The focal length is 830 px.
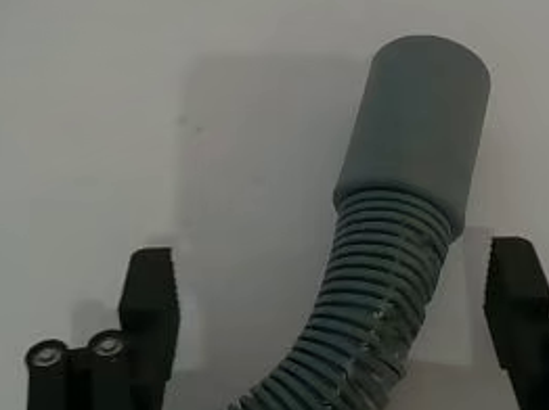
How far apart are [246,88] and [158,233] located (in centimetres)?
4.0

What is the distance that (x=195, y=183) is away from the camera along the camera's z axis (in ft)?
0.60

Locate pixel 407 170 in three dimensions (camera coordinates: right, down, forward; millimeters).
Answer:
(24, -6, 149)

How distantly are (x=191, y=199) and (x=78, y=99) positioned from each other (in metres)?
0.04

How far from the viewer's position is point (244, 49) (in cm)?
19.5

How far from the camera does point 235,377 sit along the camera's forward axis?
16.4 cm

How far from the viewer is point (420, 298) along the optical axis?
15.0cm

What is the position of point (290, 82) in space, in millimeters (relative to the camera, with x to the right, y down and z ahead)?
(4, -29, 190)

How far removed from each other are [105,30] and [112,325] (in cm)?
7.4

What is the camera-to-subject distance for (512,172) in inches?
6.99

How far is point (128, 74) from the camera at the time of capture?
0.639 feet

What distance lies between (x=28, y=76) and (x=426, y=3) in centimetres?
9.7

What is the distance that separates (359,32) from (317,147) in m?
0.03

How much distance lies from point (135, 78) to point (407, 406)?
97mm

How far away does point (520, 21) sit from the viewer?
19.3 cm

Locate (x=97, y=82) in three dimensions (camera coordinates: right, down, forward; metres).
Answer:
(-0.042, -0.029, 0.194)

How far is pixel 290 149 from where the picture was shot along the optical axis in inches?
7.23

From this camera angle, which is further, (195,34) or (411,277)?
(195,34)

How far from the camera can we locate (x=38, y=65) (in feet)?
0.65
